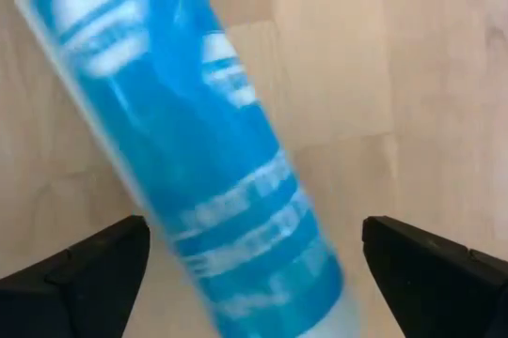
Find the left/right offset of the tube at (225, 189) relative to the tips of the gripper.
left: 1 cm
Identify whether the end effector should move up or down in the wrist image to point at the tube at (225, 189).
up
